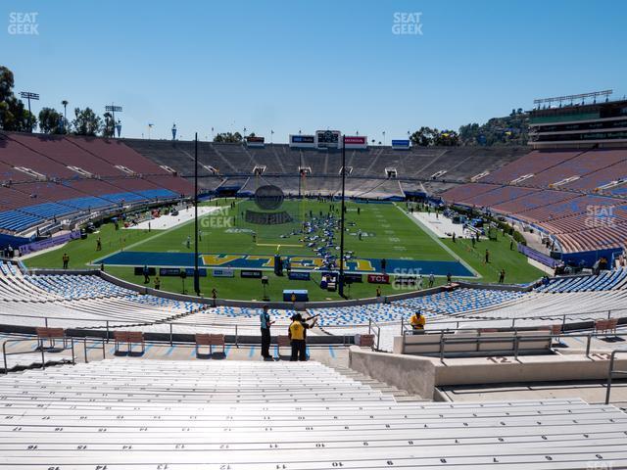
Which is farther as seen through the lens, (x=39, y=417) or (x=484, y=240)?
(x=484, y=240)

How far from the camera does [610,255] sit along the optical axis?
1394 inches

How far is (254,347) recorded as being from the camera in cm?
1667

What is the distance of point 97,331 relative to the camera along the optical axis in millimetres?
16375

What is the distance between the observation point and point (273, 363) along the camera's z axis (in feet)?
42.7

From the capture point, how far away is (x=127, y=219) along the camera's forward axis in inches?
2352

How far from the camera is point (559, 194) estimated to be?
6431cm

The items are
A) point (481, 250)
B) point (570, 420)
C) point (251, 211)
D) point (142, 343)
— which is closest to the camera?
point (570, 420)

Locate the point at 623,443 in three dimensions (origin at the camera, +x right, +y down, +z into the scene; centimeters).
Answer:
(353, 237, 531)

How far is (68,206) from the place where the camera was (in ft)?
193

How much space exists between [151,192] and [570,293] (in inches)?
2652

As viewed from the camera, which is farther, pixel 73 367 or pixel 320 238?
pixel 320 238

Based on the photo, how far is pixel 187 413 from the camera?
647cm

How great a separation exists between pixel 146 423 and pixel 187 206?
70.5m

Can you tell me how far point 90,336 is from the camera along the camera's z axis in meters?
16.7

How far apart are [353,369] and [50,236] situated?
4349 cm

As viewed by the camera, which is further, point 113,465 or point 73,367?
point 73,367

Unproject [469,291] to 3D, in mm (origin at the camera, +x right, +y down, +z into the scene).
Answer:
(10417, 3755, 31094)

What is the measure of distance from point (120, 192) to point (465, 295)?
2344 inches

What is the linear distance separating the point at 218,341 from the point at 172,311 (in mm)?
9732

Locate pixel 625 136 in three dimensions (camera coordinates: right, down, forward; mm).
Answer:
(48376, -15265, 72312)

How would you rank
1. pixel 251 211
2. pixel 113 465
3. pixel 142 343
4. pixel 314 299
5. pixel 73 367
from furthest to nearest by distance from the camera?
1. pixel 251 211
2. pixel 314 299
3. pixel 142 343
4. pixel 73 367
5. pixel 113 465

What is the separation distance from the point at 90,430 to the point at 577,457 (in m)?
5.57
